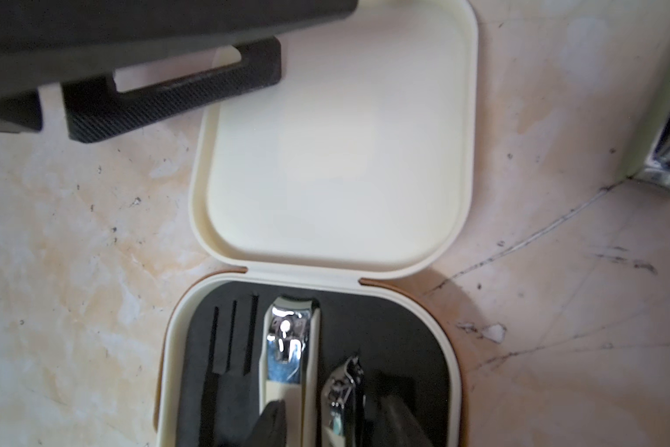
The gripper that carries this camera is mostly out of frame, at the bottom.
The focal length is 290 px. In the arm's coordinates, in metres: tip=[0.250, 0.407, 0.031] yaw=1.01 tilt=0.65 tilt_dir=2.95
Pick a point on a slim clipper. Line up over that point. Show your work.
Slim clipper: pixel (344, 391)
Where the gripper would land: (333, 422)
Gap right in the picture ≈ 0.004 m
Gap up in the picture ≈ 0.009 m
Picture right, in the arm's axes = (cos(yaw), sin(yaw)) = (cos(1.01), sin(1.01)) = (0.532, 0.847)
Picture up, in the arm's axes = (-sin(yaw), cos(yaw)) = (-0.847, 0.532)
Move = gap right · picture right + gap up · picture up = 0.004 · (0.532, 0.847) + 0.009 · (-0.847, 0.532) = (-0.005, 0.008) m
Goal = tip + move = (0.250, 0.407) + (-0.005, 0.008) = (0.245, 0.415) m
Length of the move = √((-0.005)² + 0.008²) = 0.009 m
Lined up to begin with (within 0.02 m)? 0.009 < 0.02, so yes
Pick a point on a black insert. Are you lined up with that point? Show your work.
Black insert: pixel (404, 327)
Where the gripper would land: (333, 422)
Gap right in the picture ≈ 0.025 m
Gap up in the picture ≈ 0.030 m
Picture right, in the arm's axes = (cos(yaw), sin(yaw)) = (cos(1.01), sin(1.01)) = (0.532, 0.847)
Picture up, in the arm's axes = (-sin(yaw), cos(yaw)) = (-0.847, 0.532)
Move = gap right · picture right + gap up · picture up = 0.025 · (0.532, 0.847) + 0.030 · (-0.847, 0.532) = (-0.012, 0.037) m
Goal = tip + move = (0.250, 0.407) + (-0.012, 0.037) = (0.238, 0.444) m
Length of the move = √((-0.012)² + 0.037²) = 0.039 m
Lined up (within 0.02 m)? 0.039 ≥ 0.02, so no
